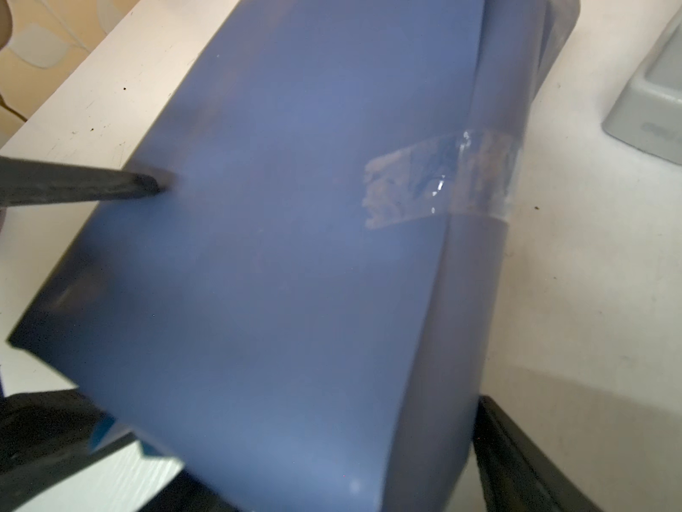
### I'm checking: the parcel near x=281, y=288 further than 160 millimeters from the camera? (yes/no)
no

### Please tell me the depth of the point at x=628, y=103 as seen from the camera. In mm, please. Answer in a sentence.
Along the camera's viewing axis, the point at x=628, y=103 is 109 millimeters out.

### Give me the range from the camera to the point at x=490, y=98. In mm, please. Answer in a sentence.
The range from the camera to the point at x=490, y=98 is 71 millimeters.

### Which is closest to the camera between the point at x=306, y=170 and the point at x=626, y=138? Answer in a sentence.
The point at x=306, y=170 and the point at x=626, y=138 differ in depth, and the closer of them is the point at x=306, y=170.

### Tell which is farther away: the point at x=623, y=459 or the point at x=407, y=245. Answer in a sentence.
Seen from the camera, of the point at x=623, y=459 and the point at x=407, y=245 the further one is the point at x=623, y=459.

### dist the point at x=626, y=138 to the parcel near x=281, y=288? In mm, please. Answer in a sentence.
The 3D distance between the point at x=626, y=138 and the parcel near x=281, y=288 comes to 160 millimeters.

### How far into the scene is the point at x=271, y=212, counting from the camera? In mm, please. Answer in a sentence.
The camera's distance to the point at x=271, y=212 comes out to 84 millimeters.

